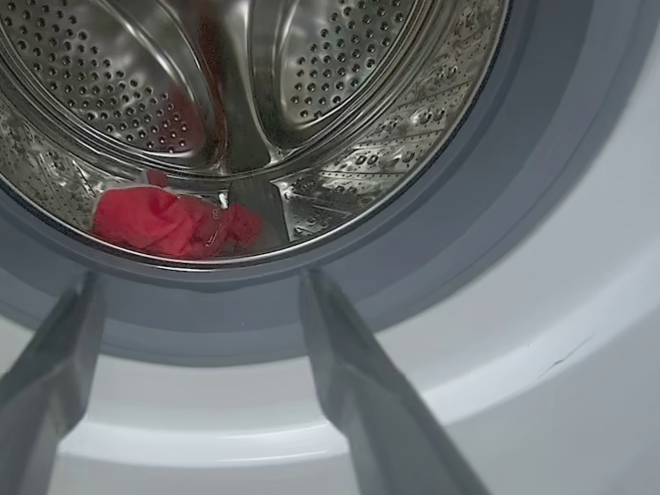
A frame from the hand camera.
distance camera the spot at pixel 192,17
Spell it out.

Fifty-two centimetres

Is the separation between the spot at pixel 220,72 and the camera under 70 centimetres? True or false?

True

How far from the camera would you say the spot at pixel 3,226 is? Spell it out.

Twenty-five centimetres

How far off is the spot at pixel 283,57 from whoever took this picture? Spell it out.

Fifty-seven centimetres

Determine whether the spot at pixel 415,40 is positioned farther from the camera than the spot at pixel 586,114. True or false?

True

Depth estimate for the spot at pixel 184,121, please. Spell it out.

Fifty-nine centimetres

